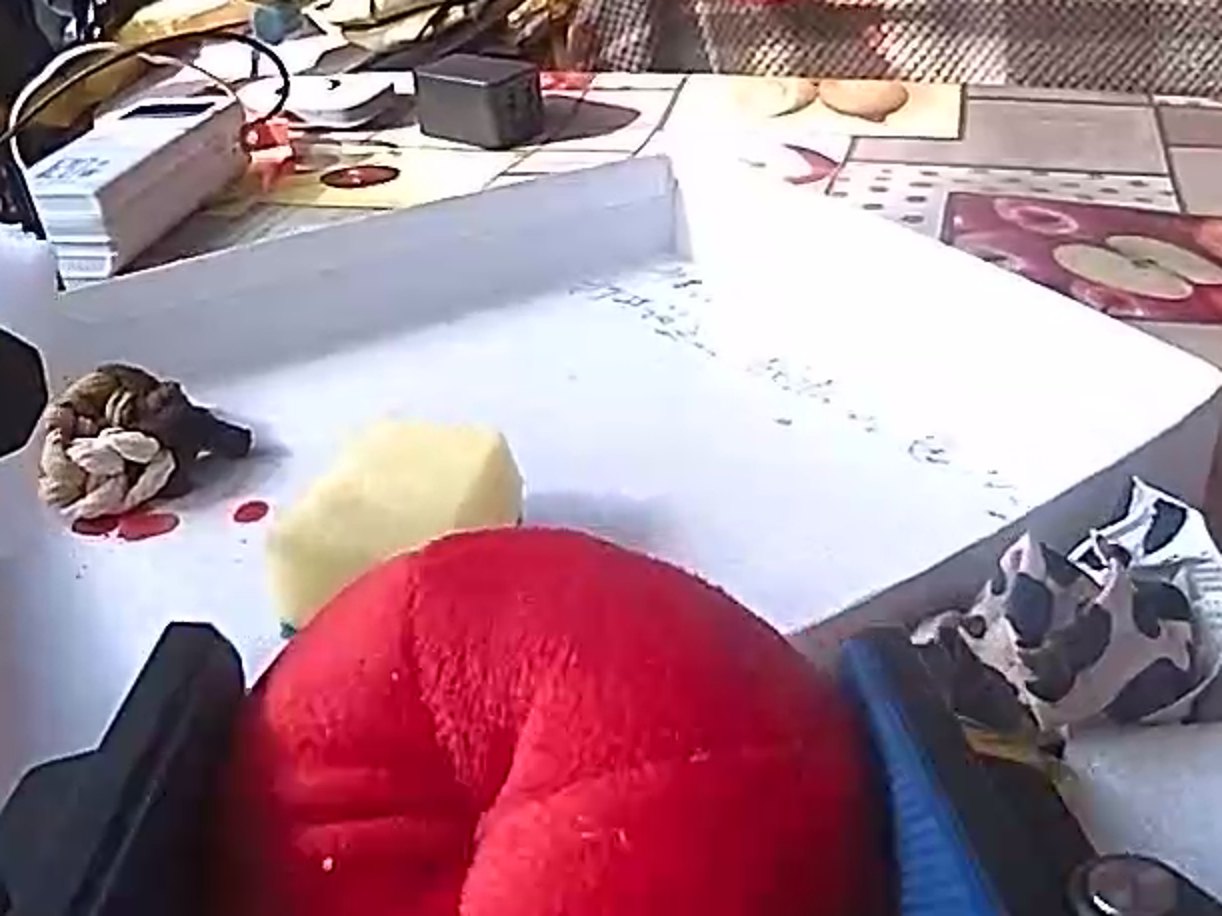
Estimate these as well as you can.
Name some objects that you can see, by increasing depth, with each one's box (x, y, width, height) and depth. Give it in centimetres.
yellow sponge: [266, 420, 256, 208], 27.4 cm
small black box: [414, 54, 130, 94], 63.5 cm

